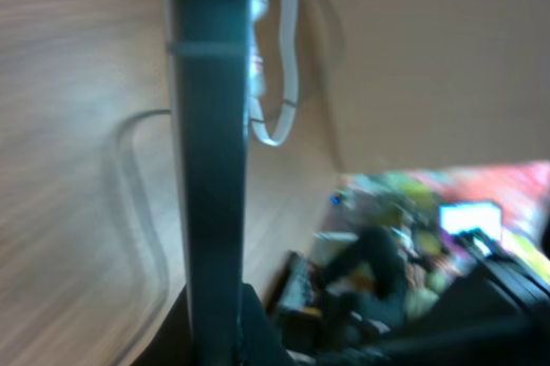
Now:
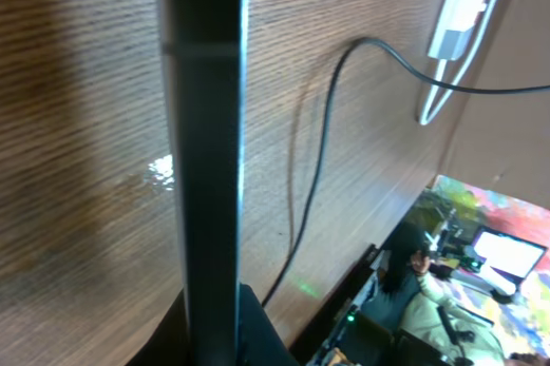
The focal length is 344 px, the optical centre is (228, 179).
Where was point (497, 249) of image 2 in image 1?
[462, 219]
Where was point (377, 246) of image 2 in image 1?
[300, 251]
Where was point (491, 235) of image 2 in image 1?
[450, 209]
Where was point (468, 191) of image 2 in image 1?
[415, 180]
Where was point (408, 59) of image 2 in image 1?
hidden
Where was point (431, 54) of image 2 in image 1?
hidden
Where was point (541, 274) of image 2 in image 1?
[509, 227]
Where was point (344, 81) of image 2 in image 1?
[146, 142]
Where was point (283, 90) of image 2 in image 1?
[82, 164]
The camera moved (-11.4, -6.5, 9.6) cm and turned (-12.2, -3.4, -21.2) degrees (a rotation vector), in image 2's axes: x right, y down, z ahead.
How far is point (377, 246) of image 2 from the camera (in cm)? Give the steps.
In image 1: (300, 251)
Lens distortion: small
Without the rotation = (300, 251) rotated by (12.2, 3.4, 21.2) degrees = (301, 203)
Shift in x = 301 - 377 = -76 px
Pixels from centre = 301 - 228 = 73 px
Depth = (focal length · move right - pixels from centre · move ahead) / shift = (344 · (-11.4) - 73 · 9.6) / (-76) = (-3921.6 - 700.8) / (-76) = -4622.4 / (-76) = 60.8 cm
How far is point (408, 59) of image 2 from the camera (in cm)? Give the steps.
In image 1: hidden, so can't triangulate
Estimated depth ≈ 32.5 cm
